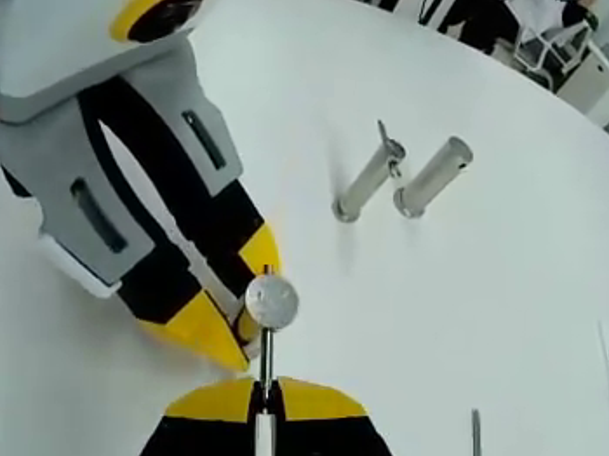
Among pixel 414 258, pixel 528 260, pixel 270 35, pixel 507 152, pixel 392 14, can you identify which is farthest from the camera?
pixel 392 14

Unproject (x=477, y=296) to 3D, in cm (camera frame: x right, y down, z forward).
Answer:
(12.7, 4.9, 24.4)

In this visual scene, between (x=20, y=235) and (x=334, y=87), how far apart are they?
0.867 feet

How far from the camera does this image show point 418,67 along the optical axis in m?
0.39

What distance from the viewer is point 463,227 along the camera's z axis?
0.896 feet

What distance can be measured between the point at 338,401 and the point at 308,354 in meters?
0.09

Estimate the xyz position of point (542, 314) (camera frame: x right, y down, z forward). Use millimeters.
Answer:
(208, 74, 264)

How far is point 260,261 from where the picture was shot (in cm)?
14.7

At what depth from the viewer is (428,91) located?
0.36 meters

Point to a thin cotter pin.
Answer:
(267, 368)

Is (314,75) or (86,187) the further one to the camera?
(314,75)

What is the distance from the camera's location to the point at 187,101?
0.422 feet

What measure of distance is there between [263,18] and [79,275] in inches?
12.86

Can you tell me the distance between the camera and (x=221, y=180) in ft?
0.46

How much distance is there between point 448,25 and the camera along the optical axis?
1938 mm

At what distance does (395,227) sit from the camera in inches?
9.71

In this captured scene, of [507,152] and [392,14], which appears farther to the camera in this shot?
[392,14]

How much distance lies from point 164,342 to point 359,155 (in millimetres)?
186
